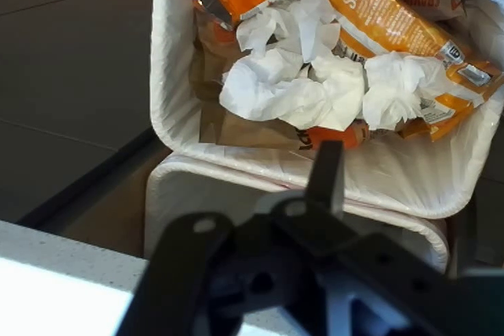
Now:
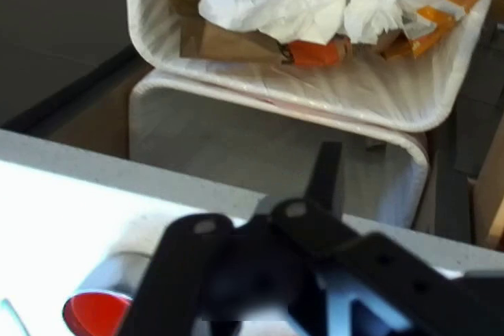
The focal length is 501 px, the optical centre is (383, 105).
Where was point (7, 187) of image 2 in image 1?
[19, 287]
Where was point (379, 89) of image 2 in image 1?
[396, 173]
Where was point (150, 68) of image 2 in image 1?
[169, 151]
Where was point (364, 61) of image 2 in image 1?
[381, 141]
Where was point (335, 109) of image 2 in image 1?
[352, 194]
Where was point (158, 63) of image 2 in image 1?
[177, 147]
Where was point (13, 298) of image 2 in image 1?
out of view
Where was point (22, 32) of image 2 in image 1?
[46, 115]
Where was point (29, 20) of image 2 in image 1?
[54, 102]
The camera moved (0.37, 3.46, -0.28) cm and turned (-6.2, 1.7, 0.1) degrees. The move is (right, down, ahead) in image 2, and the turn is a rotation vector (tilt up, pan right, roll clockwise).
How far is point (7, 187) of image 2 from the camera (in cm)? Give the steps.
In image 1: (19, 287)
Lens distortion: small
With the camera's turn undone = (19, 287) rotated by (6.2, -1.7, -0.1) degrees = (9, 232)
Shift in y = 232 - 187 = 45 px
Pixels from centre = 232 - 105 = 127 px
Depth = (focal length * move down - pixels from centre * move ahead) / shift = (501 * 3.46 - 127 * (-0.28)) / 45 = (1733.46 - (-35.56)) / 45 = 1769.02 / 45 = 39.3 cm
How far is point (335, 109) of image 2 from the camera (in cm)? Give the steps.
In image 1: (352, 194)
Lens distortion: small
With the camera's turn undone = (352, 194) rotated by (6.2, -1.7, -0.1) degrees = (338, 139)
Shift in y = 139 - 109 = 30 px
Pixels from centre = 139 - 105 = 34 px
Depth = (focal length * move down - pixels from centre * move ahead) / shift = (501 * 3.46 - 34 * (-0.28)) / 30 = (1733.46 - (-9.52)) / 30 = 1742.98 / 30 = 58.1 cm
